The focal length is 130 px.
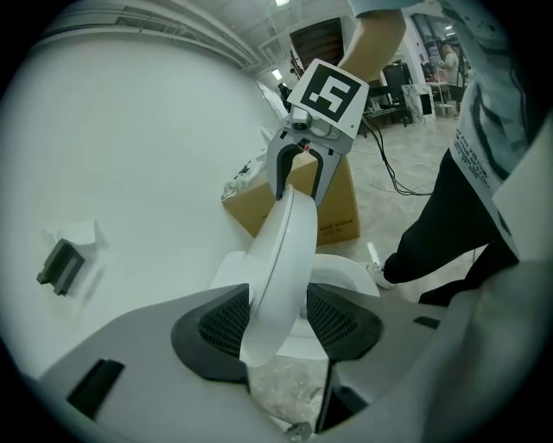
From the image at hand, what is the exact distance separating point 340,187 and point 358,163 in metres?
1.332

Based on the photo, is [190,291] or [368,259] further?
[368,259]

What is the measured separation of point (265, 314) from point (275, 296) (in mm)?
17

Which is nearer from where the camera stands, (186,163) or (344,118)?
(344,118)

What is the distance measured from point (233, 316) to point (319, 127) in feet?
0.691

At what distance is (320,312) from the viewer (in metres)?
0.071

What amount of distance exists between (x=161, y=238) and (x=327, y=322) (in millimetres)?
712

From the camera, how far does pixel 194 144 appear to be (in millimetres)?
765

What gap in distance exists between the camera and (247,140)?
4.750 ft

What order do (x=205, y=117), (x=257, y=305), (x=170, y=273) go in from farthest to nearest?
(x=205, y=117) → (x=170, y=273) → (x=257, y=305)

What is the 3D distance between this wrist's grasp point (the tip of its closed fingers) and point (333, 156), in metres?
0.166

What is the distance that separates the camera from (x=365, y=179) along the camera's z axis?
4.229 ft

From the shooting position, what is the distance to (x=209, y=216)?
0.773 m

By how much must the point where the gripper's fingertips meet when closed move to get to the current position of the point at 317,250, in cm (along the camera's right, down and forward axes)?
(31.3, 18.7, 88.7)

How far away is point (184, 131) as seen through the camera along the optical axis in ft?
2.278

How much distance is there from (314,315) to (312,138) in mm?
200

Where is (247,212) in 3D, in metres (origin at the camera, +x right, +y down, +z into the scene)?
(-0.207, -0.055, 0.907)

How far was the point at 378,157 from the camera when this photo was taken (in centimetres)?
143.5

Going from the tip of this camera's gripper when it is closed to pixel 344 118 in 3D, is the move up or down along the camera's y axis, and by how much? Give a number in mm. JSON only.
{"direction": "up", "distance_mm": 165}

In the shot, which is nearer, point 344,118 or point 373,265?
point 344,118

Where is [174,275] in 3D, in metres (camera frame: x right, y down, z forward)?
(-0.483, 0.261, 0.496)

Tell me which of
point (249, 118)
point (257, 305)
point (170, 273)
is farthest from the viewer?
point (249, 118)

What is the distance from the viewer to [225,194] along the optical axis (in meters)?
0.915

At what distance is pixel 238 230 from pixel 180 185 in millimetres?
503

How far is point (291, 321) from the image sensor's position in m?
0.096

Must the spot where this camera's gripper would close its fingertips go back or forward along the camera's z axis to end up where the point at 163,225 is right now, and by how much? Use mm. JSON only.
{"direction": "forward", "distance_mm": 405}

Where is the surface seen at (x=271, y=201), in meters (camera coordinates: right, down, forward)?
(-0.032, -0.118, 0.799)
